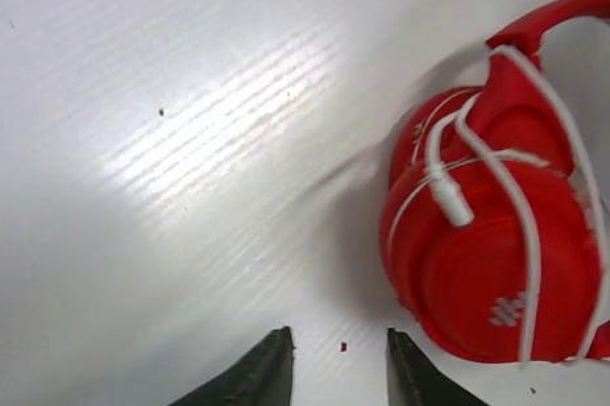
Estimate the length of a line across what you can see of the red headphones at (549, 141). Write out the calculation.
True size: about 14.1 cm
Endpoints: (549, 4), (549, 360)
Size in pixels = 360 - 4 = 356 px
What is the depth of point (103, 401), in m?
0.19
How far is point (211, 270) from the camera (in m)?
0.20
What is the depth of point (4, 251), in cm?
17.1
